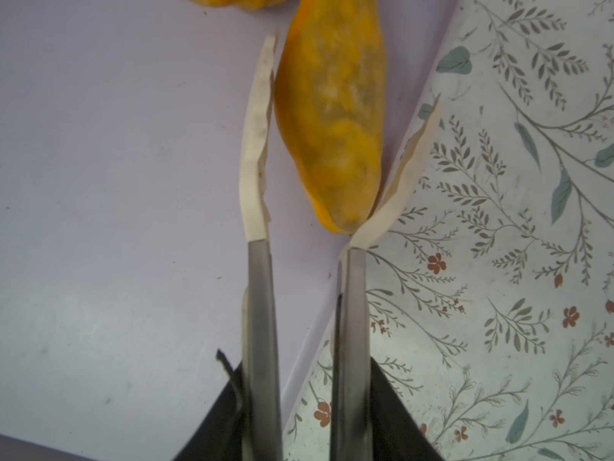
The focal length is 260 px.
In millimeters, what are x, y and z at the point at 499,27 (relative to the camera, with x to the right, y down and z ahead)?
(140, -138, 182)

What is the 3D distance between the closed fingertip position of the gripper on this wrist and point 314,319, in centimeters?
8.0

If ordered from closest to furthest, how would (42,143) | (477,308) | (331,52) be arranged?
(331,52)
(42,143)
(477,308)

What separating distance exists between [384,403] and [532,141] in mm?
220

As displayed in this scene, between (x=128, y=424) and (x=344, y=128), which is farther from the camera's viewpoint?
(x=128, y=424)

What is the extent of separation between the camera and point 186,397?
6.56 inches

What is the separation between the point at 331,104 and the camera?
12.0 cm

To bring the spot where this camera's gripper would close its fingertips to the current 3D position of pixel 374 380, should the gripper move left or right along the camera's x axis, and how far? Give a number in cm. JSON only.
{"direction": "right", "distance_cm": 2.1}

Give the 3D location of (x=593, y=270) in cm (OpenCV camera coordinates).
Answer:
(23.4, 3.1, 20.8)

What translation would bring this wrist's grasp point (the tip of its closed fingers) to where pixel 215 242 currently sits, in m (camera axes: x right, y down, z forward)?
(-0.057, -0.041, 0.066)

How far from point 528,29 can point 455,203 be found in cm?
13.3

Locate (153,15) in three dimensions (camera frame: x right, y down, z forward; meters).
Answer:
(-0.088, -0.116, 0.146)

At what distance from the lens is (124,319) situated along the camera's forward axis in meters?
0.16

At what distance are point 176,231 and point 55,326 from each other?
0.09 m

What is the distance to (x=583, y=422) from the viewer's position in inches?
8.53

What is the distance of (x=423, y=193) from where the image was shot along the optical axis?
7.19 inches

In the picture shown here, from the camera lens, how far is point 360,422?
71 millimetres

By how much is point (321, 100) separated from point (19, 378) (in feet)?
0.73

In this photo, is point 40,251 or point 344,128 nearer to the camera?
point 344,128

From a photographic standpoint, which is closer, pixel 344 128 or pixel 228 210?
pixel 344 128

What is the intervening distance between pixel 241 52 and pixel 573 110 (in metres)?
0.25

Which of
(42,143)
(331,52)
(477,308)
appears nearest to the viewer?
(331,52)

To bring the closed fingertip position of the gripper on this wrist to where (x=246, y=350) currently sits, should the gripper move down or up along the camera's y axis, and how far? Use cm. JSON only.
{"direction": "up", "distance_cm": 1.7}

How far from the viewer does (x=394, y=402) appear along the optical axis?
0.07 metres

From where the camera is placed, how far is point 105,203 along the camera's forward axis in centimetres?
15.1

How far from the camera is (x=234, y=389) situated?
0.249ft

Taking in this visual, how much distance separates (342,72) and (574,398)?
0.30 m
